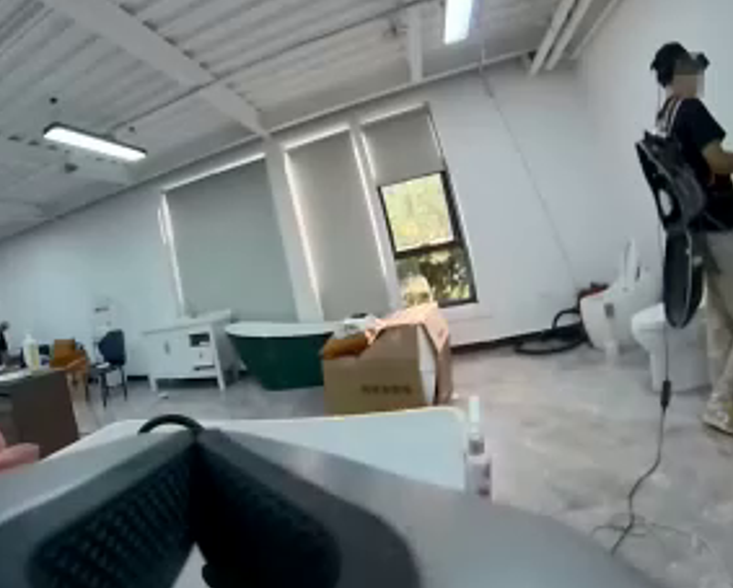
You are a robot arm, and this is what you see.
The depth at the surface at 472,384 is 3.4 m.
The surface at 226,148 and the surface at 154,156 sit about 0.9 m from each other.
The distance of the surface at 472,384 from the surface at 402,107 is about 2.9 m.
The camera is separated from the surface at 402,107 by 4.2 m.
Seen from the camera, of the surface at 172,330 and the surface at 249,71 the further one is the surface at 172,330.
From the viewpoint of this photo, the surface at 226,148 is 4.3 m away.
distance from the surface at 249,71 to the surface at 107,192 is roughly 2.8 m
The surface at 154,156 has a depth from the camera of 4.1 m.
